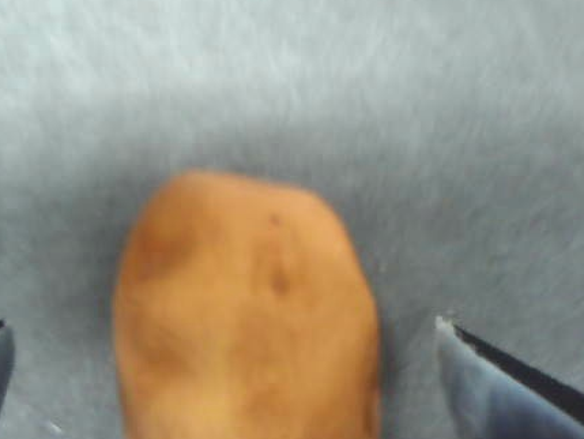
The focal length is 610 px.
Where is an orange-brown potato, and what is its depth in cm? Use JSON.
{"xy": [238, 288], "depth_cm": 11.9}
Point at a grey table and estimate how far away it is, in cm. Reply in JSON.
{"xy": [334, 29], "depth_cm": 22.1}
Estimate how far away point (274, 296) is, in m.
0.12
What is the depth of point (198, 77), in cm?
21.7
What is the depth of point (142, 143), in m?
0.21
